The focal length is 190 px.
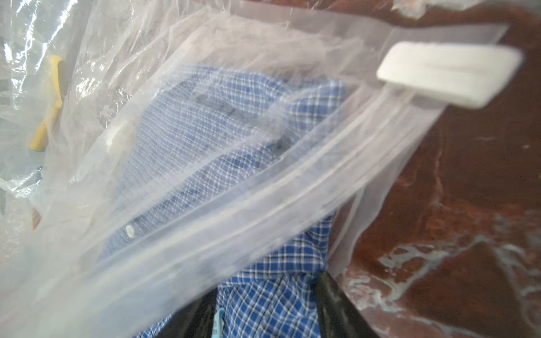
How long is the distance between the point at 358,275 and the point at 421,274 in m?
0.030

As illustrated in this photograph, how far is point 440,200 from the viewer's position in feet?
0.309

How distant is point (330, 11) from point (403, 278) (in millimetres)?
152

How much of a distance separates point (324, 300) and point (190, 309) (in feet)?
0.156

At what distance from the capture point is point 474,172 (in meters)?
0.089

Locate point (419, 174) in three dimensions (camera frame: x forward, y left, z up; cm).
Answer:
(9.9, -8.1, -0.2)

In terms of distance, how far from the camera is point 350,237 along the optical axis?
0.375ft

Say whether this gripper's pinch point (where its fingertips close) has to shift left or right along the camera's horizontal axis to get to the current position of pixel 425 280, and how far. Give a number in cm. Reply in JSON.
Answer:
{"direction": "right", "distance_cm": 7.9}

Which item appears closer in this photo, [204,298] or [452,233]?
[204,298]

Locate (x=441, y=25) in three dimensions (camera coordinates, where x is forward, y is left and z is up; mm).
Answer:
(97, -90, 68)

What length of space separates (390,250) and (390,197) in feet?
0.087

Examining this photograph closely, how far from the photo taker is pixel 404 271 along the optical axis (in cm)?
9.9

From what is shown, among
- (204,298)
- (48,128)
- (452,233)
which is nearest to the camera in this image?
(204,298)

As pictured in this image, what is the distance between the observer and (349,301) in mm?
64

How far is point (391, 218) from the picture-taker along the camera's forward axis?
10.4cm

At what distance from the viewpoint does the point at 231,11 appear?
14.7 cm

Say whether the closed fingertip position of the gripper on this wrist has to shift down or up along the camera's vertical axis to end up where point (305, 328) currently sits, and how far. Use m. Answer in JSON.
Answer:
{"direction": "down", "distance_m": 0.024}

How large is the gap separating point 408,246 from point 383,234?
1.2 cm

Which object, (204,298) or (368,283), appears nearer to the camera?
(204,298)

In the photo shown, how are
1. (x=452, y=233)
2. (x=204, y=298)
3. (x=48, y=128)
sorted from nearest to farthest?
(x=204, y=298), (x=452, y=233), (x=48, y=128)

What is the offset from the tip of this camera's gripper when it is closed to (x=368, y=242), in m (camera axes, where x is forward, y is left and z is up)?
(0.013, -0.058, 0.012)

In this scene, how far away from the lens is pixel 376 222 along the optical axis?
10.7 centimetres

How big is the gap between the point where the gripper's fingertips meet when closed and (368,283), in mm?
59

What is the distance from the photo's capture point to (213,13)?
0.157 m

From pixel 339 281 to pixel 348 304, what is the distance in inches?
2.28

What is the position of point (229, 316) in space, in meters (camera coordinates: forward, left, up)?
(0.123, 0.023, -0.089)
